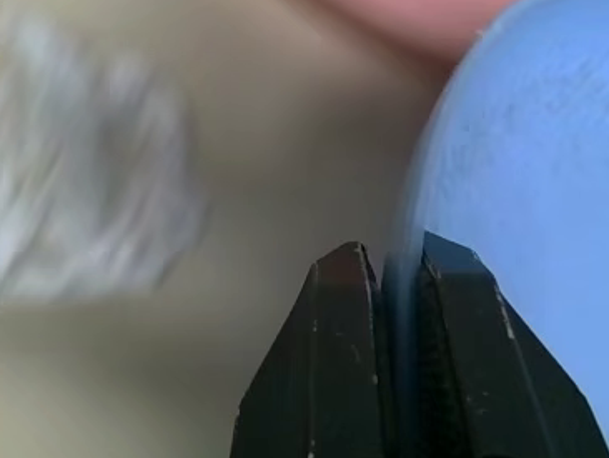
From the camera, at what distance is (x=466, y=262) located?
8.1 cm

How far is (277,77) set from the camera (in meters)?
0.172

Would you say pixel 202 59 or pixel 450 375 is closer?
pixel 450 375

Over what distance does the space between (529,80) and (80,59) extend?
4.00 inches

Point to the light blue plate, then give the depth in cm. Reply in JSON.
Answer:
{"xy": [573, 258], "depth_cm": 14.0}

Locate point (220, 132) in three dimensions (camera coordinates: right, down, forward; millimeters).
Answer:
(-20, -23, 160)

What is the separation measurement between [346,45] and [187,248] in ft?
0.253

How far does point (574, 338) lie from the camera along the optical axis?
133 millimetres

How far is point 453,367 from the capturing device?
6.7 cm

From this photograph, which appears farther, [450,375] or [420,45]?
[420,45]

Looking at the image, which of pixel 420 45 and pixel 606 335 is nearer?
pixel 606 335

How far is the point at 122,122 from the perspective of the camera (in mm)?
151

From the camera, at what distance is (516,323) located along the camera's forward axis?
7.2cm

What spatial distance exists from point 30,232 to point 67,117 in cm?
2.8

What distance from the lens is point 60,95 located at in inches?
5.86

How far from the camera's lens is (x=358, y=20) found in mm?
176

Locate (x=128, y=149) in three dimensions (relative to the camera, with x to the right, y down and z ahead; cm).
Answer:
(-3.9, -1.8, 14.9)
